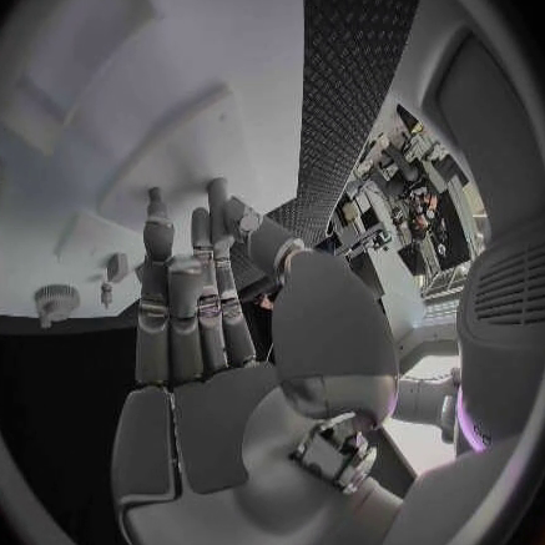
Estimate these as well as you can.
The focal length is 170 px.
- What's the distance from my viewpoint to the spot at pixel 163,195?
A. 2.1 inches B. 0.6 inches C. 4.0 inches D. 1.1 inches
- C
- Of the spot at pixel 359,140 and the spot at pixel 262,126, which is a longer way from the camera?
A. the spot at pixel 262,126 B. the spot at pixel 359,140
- B
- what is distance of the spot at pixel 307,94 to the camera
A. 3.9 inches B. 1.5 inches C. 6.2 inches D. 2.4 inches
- A
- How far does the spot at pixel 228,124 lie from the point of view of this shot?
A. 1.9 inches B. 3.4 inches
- B
